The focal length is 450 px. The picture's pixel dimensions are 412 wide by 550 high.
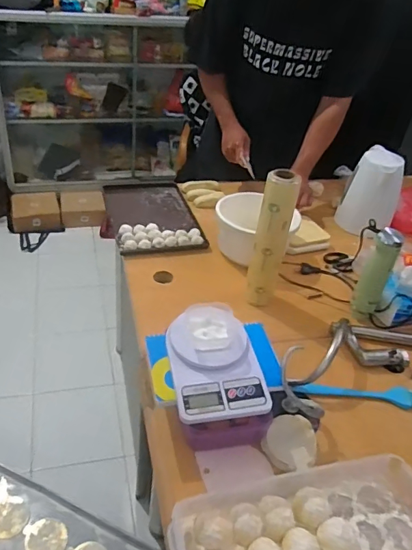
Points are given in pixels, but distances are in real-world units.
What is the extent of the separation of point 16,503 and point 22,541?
75 millimetres

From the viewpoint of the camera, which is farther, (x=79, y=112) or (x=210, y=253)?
(x=79, y=112)

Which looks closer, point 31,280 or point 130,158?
point 31,280

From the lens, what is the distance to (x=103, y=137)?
2.696 metres

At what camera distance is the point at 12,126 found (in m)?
2.430

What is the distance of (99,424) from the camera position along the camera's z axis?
1.582 m

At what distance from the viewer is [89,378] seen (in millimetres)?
1728

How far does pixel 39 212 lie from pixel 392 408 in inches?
88.37

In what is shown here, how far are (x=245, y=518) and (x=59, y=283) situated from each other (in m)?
1.734

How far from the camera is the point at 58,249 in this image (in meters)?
2.318

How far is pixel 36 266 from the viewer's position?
2.195 metres

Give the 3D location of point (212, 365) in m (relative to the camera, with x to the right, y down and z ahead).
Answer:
(0.009, 0.139, 0.696)

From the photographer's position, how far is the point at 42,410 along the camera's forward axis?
62.99 inches

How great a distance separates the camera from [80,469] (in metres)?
1.437

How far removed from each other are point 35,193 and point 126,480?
179.1cm

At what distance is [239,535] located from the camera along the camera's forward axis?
2.034 feet

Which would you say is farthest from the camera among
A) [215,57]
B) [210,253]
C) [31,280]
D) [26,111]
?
[26,111]

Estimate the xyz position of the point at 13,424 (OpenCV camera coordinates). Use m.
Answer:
(-0.679, 0.526, 1.528)

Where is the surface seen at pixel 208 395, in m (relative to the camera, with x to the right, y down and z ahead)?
(0.002, 0.179, 0.672)

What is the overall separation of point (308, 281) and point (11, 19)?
2120mm

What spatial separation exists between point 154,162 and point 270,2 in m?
1.701

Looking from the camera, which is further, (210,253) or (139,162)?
(139,162)

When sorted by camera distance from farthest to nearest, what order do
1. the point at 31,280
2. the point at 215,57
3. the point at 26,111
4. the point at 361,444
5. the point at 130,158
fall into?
the point at 130,158 > the point at 26,111 > the point at 31,280 > the point at 215,57 > the point at 361,444
